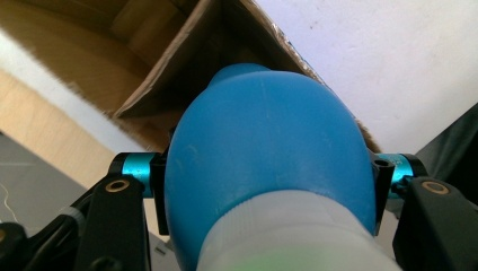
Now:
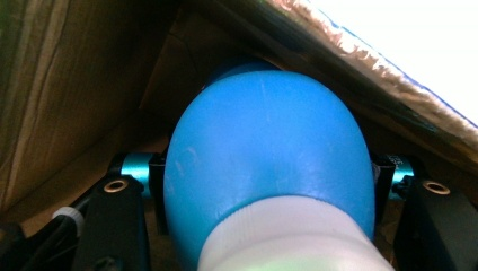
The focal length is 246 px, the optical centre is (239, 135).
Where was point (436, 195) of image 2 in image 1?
on the gripper
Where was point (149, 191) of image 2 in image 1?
on the gripper
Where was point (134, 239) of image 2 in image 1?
on the gripper
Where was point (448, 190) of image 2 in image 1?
on the gripper
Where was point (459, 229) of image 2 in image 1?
on the gripper
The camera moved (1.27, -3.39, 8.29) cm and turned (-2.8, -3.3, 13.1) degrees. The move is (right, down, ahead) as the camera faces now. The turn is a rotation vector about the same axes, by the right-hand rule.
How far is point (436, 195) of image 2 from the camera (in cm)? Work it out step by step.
In image 1: it moves with the camera, so can't triangulate
Estimated depth ≈ 7.0 cm
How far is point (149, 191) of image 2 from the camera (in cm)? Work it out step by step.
In image 1: it moves with the camera, so can't triangulate
Estimated depth ≈ 8.5 cm
